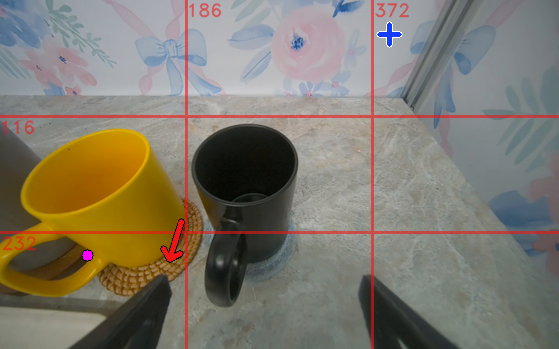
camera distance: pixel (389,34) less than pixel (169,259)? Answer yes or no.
no
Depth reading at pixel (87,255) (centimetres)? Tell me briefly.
Pixel (87,255) sits about 20.3 cm away.
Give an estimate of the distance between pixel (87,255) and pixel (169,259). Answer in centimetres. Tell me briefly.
Approximately 8.8 cm.
